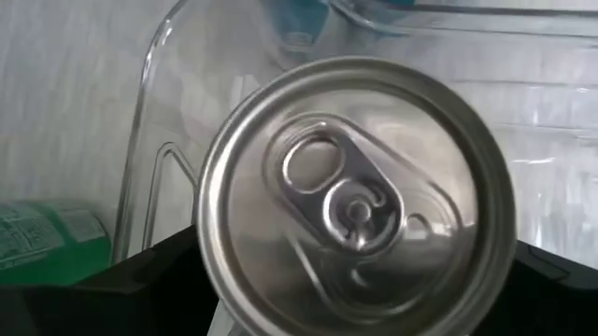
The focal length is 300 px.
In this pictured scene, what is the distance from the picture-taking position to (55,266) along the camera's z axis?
0.12m

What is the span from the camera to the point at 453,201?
67 mm

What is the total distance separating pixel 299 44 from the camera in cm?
19.6

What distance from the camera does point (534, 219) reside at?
194 mm

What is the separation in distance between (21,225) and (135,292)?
0.318ft

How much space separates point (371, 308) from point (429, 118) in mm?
44

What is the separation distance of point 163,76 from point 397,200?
0.18 metres

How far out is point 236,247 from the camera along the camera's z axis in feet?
0.23

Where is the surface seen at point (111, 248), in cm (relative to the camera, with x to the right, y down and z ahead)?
(-10.6, 4.4, 16.7)

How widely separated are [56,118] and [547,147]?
314 millimetres

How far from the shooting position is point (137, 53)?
0.631 ft

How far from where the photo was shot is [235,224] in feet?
0.23

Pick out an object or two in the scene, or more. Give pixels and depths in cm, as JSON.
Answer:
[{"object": "lid", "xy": [353, 198], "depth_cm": 6.9}]

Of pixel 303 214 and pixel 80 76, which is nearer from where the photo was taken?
pixel 303 214

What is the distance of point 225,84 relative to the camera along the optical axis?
0.632 ft

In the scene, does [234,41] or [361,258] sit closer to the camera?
[361,258]

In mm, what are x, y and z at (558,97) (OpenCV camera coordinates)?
(169, -47, 199)
